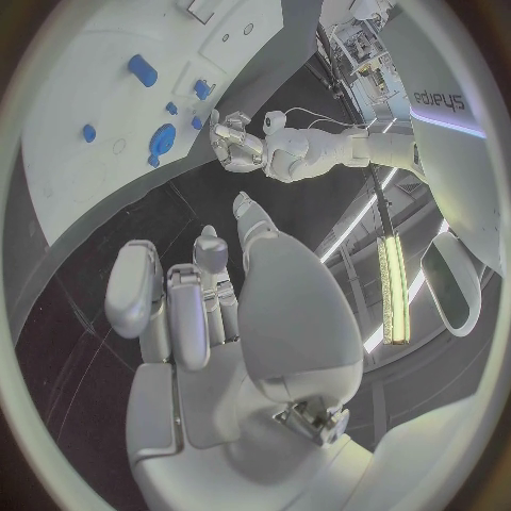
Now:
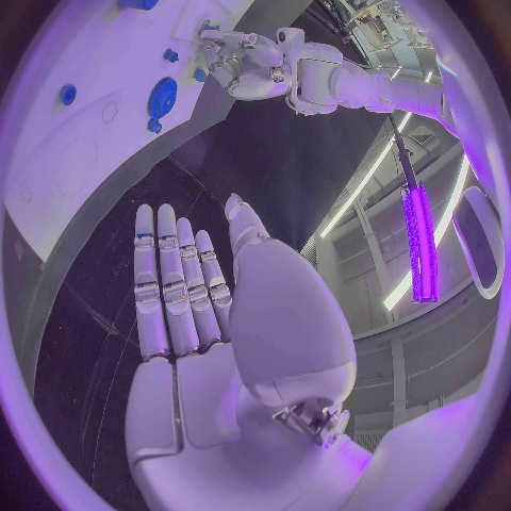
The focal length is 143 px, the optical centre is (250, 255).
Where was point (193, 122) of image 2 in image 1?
[188, 159]
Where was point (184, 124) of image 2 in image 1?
[181, 160]
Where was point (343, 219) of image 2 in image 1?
[329, 263]
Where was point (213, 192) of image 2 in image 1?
[203, 221]
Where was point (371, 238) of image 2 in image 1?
[354, 283]
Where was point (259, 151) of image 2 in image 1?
[250, 190]
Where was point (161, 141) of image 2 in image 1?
[159, 171]
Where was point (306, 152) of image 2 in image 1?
[293, 197]
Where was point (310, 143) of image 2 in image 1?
[298, 188]
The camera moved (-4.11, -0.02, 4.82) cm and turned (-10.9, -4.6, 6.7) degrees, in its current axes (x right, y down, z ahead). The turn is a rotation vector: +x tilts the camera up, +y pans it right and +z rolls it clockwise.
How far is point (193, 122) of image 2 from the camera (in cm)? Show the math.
Same point in image 1: (188, 159)
Lens distortion: too large to triangulate
Depth by eye ≈ 34.6 cm
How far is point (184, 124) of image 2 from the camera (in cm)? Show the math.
Same point in image 1: (181, 160)
Lens distortion: too large to triangulate
Depth by eye ≈ 30.5 cm
